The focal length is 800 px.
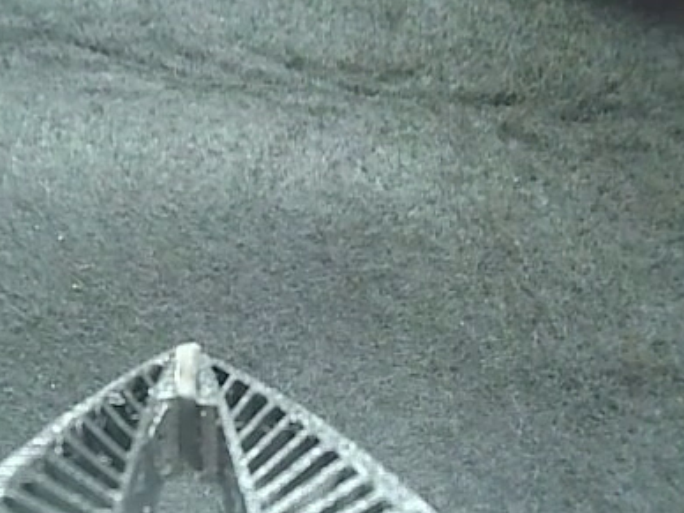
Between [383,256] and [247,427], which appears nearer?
[247,427]

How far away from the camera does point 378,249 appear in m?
0.170

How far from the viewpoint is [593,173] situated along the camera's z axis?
7.38 inches

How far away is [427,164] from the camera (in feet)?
0.587

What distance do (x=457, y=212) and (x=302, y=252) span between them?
0.036 meters

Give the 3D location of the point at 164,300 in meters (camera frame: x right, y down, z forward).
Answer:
(-0.035, 0.009, 0.157)

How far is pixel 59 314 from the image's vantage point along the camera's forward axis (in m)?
0.152

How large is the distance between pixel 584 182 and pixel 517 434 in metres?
0.060

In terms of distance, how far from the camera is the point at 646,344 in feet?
0.582

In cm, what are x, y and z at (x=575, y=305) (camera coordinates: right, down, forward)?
(4.9, 1.1, 17.7)

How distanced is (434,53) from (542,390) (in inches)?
3.11

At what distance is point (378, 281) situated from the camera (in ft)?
0.553

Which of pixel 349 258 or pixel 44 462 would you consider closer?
pixel 44 462

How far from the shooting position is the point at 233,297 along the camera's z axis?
0.526 ft

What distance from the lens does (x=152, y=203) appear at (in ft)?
0.534

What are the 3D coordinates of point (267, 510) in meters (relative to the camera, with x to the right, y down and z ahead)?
(-0.009, 0.030, 0.095)

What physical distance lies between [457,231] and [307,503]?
9.2 cm

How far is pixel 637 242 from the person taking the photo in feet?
0.605

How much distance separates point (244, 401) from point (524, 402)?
2.91 inches

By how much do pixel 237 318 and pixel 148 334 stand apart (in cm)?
1.8

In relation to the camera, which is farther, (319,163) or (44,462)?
(319,163)
